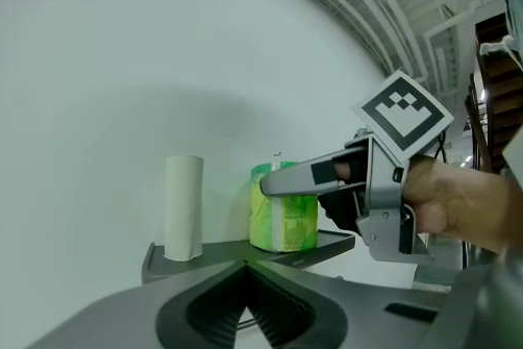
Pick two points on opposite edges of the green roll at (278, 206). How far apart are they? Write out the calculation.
True size ≈ 7.9 cm
Edge pixels: (251, 206), (317, 206)
Apparent size = 317 - 251 = 66 px
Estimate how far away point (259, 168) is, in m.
0.190
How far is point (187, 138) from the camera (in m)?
0.208
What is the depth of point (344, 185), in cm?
12.9
